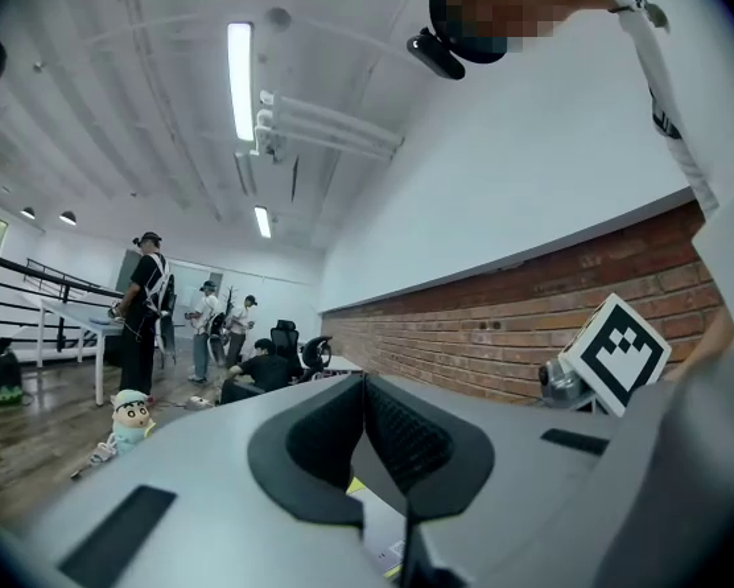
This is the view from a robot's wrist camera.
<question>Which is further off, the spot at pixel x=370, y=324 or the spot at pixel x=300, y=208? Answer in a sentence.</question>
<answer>Comparing the spot at pixel x=370, y=324 with the spot at pixel x=300, y=208, the object at greater depth is the spot at pixel x=300, y=208.</answer>
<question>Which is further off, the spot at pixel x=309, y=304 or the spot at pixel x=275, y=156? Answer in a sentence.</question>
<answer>Comparing the spot at pixel x=309, y=304 with the spot at pixel x=275, y=156, the object at greater depth is the spot at pixel x=309, y=304.</answer>
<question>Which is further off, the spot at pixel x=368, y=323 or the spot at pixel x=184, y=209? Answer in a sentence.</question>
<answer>Comparing the spot at pixel x=368, y=323 with the spot at pixel x=184, y=209, the object at greater depth is the spot at pixel x=184, y=209.</answer>
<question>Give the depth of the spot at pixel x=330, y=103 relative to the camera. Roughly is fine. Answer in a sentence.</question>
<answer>The distance between the lens and the spot at pixel x=330, y=103 is 1.6 meters.</answer>
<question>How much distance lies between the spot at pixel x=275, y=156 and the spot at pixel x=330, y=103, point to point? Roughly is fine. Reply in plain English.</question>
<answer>Straight-line distance, the spot at pixel x=275, y=156 to the spot at pixel x=330, y=103: 0.9 meters.</answer>
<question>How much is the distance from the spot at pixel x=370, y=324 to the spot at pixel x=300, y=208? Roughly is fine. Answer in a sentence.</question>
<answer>Taking depth into account, the spot at pixel x=370, y=324 and the spot at pixel x=300, y=208 are 2.9 meters apart.</answer>
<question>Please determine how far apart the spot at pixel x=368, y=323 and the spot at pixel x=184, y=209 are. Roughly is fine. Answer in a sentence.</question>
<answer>Going straight from the spot at pixel x=368, y=323 to the spot at pixel x=184, y=209 covers 6.1 meters.</answer>
